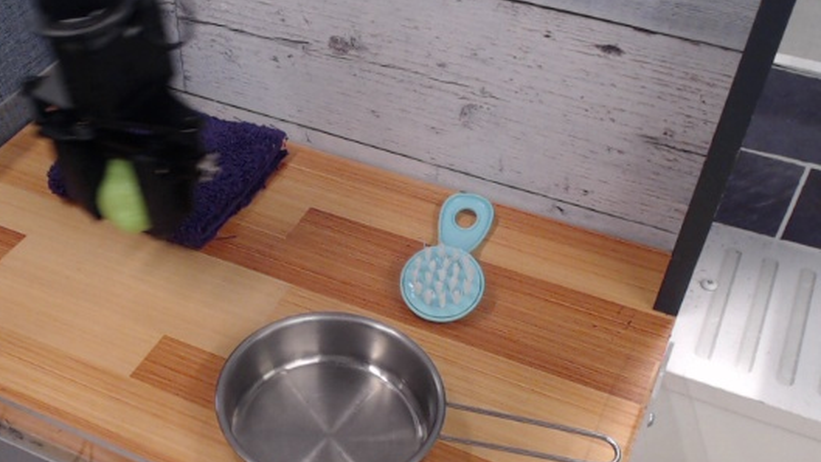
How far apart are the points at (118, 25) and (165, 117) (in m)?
0.04
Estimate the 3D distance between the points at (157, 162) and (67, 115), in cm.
5.8
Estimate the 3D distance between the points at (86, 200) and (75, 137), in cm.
3.5
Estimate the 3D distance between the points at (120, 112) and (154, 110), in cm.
1.5
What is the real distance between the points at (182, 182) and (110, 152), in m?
0.04
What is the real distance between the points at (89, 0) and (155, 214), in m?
0.10
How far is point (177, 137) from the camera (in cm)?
42.1
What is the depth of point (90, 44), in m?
0.39
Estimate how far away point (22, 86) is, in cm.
44.0
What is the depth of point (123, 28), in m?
0.40
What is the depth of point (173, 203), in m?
0.45
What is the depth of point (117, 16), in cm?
38.3
